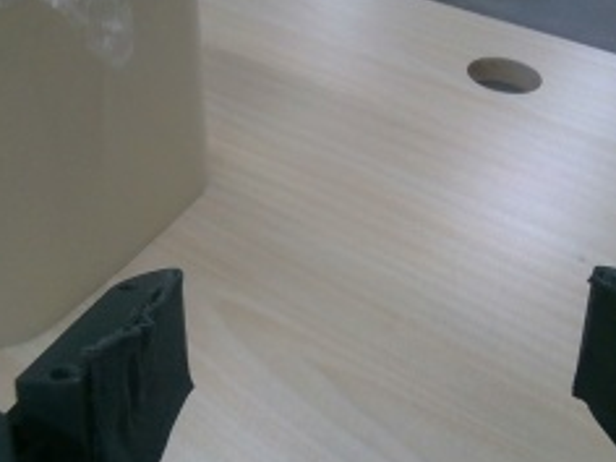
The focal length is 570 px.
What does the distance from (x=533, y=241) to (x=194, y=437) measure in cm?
17.6

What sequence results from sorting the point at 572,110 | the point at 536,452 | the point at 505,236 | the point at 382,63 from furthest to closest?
the point at 382,63, the point at 572,110, the point at 505,236, the point at 536,452

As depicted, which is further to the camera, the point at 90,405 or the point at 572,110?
the point at 572,110

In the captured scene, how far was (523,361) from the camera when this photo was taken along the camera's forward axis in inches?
8.49

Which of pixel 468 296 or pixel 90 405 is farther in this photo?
pixel 468 296

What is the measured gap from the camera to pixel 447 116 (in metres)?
0.34

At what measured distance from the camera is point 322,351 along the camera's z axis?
21.7cm

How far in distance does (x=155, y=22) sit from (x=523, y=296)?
0.18 m

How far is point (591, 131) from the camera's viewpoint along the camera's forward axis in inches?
13.15

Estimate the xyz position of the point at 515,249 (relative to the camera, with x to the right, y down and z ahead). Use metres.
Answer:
(0.097, 0.009, 0.260)

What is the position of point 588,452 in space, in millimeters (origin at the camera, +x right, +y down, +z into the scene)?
(98, 77, 189)

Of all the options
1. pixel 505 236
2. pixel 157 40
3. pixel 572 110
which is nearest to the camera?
pixel 157 40

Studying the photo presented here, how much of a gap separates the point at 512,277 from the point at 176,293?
192mm

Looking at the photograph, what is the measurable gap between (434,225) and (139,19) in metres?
0.15

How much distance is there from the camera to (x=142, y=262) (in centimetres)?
24.9

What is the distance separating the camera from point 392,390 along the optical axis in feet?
0.67

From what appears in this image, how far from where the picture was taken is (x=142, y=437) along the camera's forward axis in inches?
3.04

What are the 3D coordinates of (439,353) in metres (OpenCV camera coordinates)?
(0.052, 0.048, 0.217)

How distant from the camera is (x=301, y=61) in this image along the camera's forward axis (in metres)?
0.39

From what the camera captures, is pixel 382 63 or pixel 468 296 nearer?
pixel 468 296

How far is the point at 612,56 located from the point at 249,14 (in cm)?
27.0

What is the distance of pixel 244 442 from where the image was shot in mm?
190

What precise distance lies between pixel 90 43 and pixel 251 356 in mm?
120
